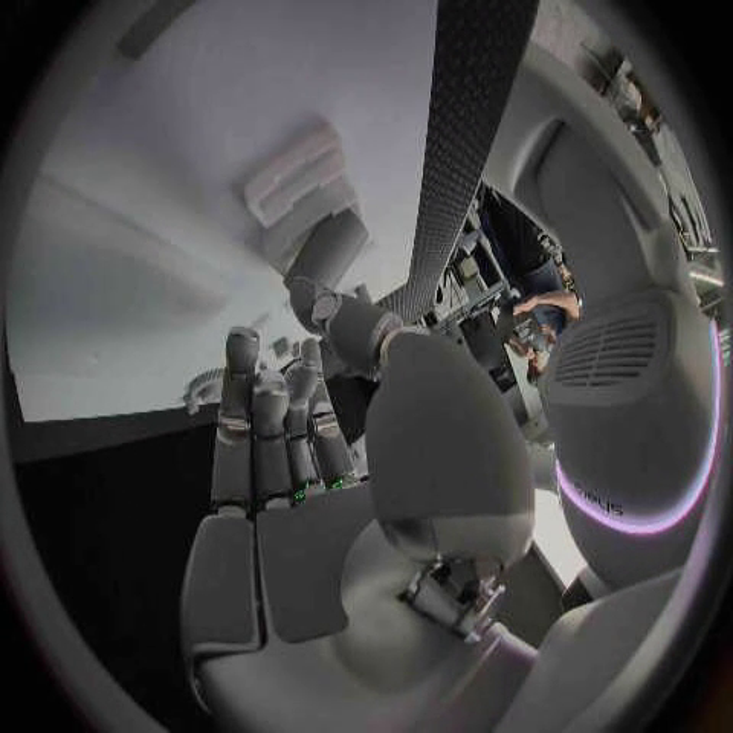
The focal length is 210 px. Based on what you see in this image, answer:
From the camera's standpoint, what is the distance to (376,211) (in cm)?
15.4

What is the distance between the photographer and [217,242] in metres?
0.100

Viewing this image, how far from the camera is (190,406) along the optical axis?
0.226 meters

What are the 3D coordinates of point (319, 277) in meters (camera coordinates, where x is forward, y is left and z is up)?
(0.125, 0.026, 0.046)

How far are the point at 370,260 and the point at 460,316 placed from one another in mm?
1318

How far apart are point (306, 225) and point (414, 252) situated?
0.198 m

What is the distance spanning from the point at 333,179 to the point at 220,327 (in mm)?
148

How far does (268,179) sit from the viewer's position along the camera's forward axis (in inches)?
3.28

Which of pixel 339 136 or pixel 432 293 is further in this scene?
pixel 432 293

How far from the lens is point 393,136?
9.8 cm

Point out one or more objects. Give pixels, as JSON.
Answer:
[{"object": "task board", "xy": [168, 260]}]

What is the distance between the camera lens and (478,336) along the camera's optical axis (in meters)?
1.330

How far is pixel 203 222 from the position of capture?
0.275 feet

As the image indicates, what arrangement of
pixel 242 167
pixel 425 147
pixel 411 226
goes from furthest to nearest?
pixel 411 226 > pixel 425 147 > pixel 242 167

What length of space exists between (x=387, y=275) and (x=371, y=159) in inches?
6.64

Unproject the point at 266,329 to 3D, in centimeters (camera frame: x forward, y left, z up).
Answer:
(22.0, 10.8, 3.5)

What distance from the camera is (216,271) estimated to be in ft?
0.383

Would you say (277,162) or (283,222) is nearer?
(277,162)
